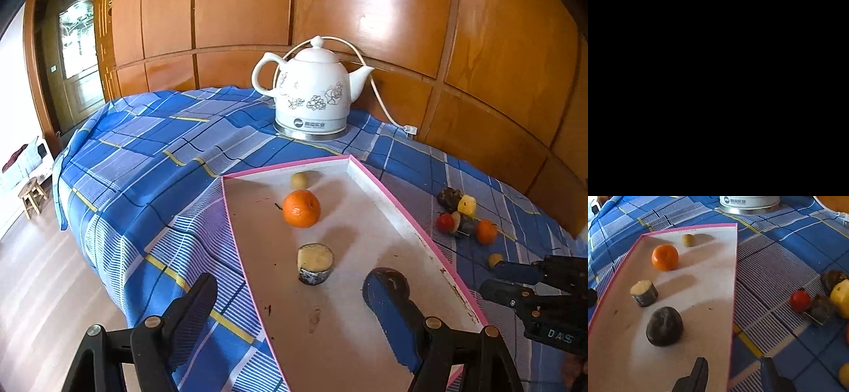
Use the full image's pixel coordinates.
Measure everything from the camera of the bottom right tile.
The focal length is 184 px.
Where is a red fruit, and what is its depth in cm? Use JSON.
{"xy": [800, 300], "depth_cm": 20.0}
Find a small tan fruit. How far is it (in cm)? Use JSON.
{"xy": [688, 240], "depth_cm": 29.3}
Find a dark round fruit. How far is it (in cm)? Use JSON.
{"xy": [664, 326], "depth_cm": 18.0}
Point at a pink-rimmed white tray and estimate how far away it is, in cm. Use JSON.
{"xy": [732, 296], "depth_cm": 22.5}
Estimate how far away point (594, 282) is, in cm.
28.6
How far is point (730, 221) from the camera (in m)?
0.346
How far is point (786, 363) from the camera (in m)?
0.181
